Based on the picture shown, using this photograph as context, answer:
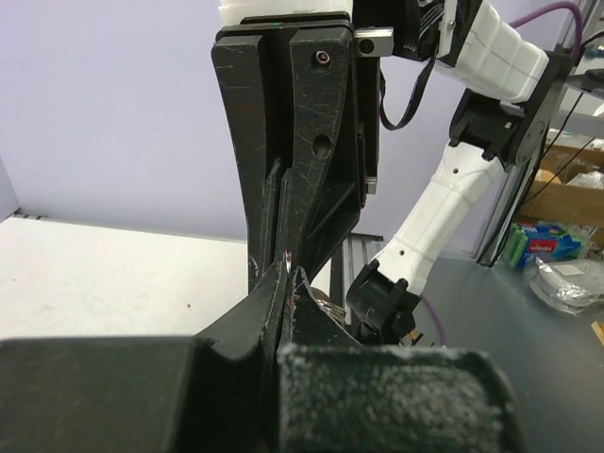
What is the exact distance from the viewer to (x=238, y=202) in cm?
79.9

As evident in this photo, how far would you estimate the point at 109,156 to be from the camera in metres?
0.762

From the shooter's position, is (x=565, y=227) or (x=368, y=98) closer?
(x=368, y=98)

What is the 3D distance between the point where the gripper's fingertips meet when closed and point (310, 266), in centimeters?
3.2

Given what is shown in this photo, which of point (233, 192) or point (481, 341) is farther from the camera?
point (233, 192)

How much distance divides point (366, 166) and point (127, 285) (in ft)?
1.886

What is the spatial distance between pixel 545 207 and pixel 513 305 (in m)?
0.245

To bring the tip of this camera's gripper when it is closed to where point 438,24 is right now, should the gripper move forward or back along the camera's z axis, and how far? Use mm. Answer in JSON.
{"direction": "forward", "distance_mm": 94}

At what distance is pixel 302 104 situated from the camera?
147 millimetres

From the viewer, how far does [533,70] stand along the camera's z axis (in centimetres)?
38.1

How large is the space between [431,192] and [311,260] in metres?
0.334

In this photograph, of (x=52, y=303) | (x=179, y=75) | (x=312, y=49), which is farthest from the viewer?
(x=179, y=75)

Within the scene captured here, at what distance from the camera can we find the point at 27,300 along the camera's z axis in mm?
601

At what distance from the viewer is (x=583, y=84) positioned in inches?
18.10

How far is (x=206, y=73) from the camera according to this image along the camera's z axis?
2.151ft

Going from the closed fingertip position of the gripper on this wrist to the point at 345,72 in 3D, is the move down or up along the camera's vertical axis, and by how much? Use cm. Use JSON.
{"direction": "up", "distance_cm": 7.7}

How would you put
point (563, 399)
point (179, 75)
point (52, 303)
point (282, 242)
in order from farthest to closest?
point (179, 75), point (52, 303), point (563, 399), point (282, 242)

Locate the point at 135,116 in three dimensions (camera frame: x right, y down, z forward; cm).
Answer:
(-31.8, -22.0, 71.1)

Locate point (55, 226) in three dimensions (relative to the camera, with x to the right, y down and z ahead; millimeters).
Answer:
(-521, -10, 781)

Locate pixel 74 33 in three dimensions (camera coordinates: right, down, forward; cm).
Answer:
(-39.4, -34.4, 63.9)

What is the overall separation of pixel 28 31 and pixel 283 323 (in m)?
0.817

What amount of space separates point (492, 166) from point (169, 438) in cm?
47.7

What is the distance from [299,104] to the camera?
0.147 metres

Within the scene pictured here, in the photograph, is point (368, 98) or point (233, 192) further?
point (233, 192)

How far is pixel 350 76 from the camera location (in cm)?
14.7

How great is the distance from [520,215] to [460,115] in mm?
451

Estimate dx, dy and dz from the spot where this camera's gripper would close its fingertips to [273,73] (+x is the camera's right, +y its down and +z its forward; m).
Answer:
(-0.007, -0.084, 0.009)
